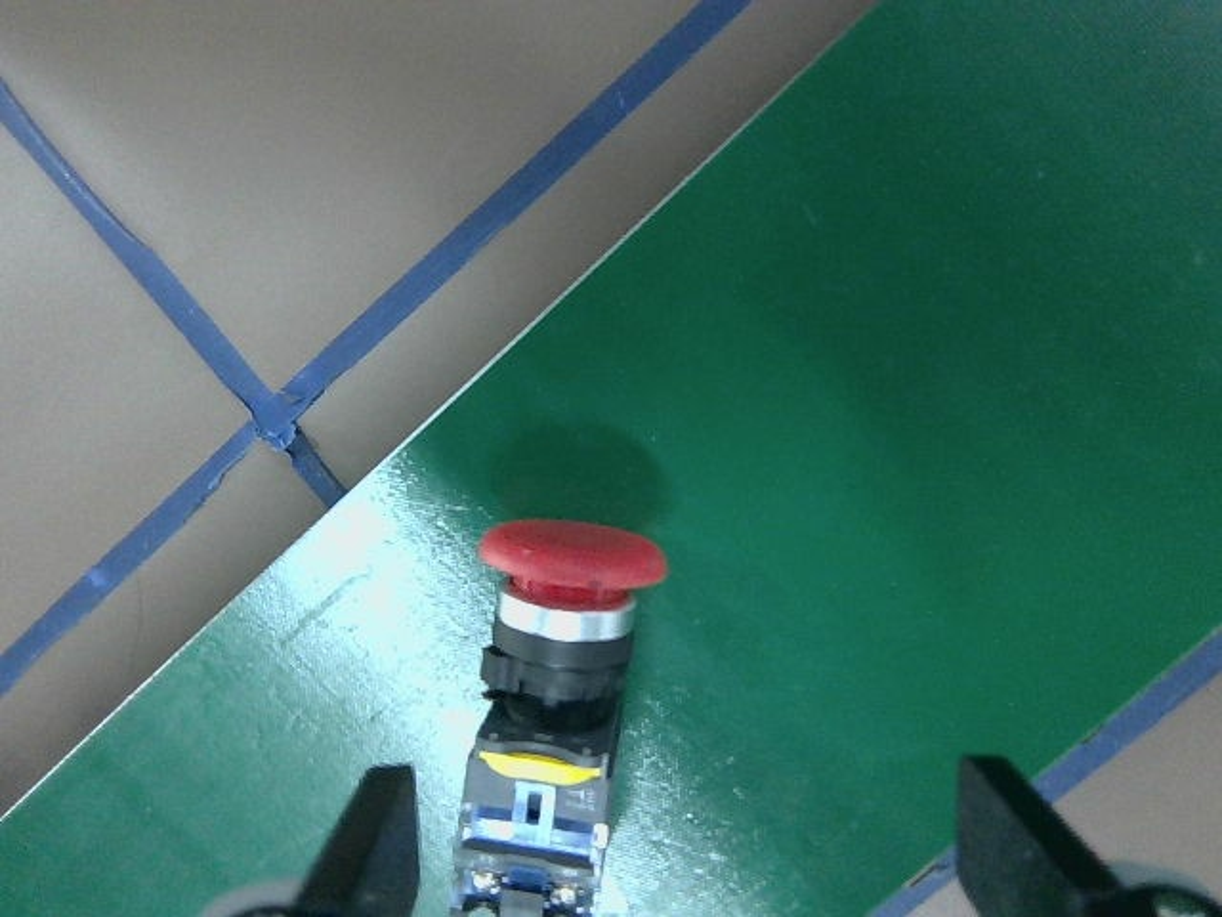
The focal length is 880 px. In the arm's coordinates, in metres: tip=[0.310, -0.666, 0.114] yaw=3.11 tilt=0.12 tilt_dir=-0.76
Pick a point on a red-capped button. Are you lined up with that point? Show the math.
Red-capped button: pixel (562, 564)
Going straight down, the gripper lands at: (686, 719)
Offset right in the image: about -0.025 m
Offset up in the image: about 0.037 m
Image right, in the arm's axes = (cos(yaw), sin(yaw)) = (cos(3.11), sin(3.11)) = (-1.000, 0.032)
Image up, in the arm's axes = (-sin(yaw), cos(yaw)) = (-0.032, -1.000)
Move = offset right * image right + offset up * image up = -0.025 * (-1.000, 0.032) + 0.037 * (-0.032, -1.000) = (0.024, -0.038) m
Goal = tip + move = (0.310, -0.666) + (0.024, -0.038) = (0.334, -0.704) m
Distance to move = sqrt(0.024^2 + (-0.038)^2) = 0.045 m
Lined up (within 0.02 m)? 0.045 >= 0.02, so no
